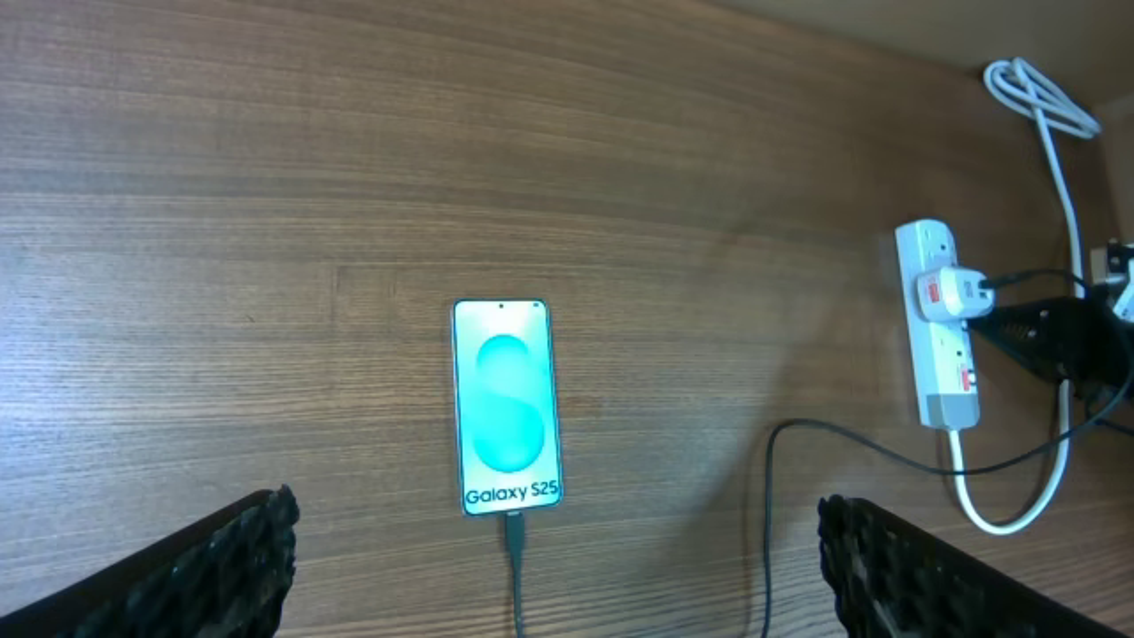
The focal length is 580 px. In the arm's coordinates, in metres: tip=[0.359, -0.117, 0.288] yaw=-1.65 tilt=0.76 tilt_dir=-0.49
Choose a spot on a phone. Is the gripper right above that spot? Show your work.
Phone: pixel (502, 326)
Where the gripper would land: (398, 468)
Error right in the image ≈ 0.063 m
Error up in the image ≈ 0.097 m
Image right, in the arm's axes = (cos(yaw), sin(yaw)) = (cos(-1.65), sin(-1.65)) = (-0.079, -0.997)
Image up, in the arm's axes = (-sin(yaw), cos(yaw)) = (0.997, -0.079)
Move = error right * image right + error up * image up = 0.063 * (-0.079, -0.997) + 0.097 * (0.997, -0.079) = (0.092, -0.070) m
New position = tip + move = (0.359, -0.117) + (0.092, -0.070) = (0.451, -0.187) m
Length of the move = sqrt(0.092^2 + (-0.070)^2) = 0.116 m
Lined up (within 0.02 m)? 0.116 >= 0.02, so no
